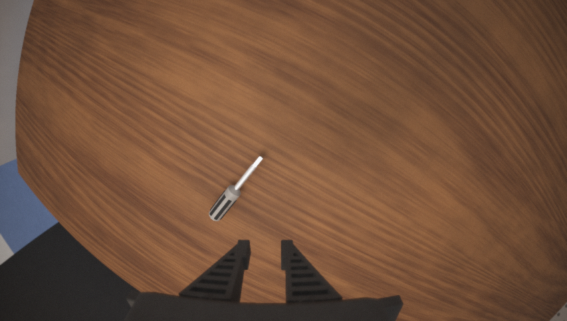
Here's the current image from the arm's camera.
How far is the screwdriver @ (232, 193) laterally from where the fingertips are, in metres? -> left: 0.033 m
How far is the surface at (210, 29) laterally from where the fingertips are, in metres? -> left: 0.049 m
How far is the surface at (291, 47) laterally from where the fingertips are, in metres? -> right: 0.016 m
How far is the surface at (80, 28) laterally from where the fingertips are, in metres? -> left: 0.224 m
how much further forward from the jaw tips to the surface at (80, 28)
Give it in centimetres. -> 11.7 cm
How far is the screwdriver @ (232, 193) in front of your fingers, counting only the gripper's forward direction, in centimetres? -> 7.8 cm
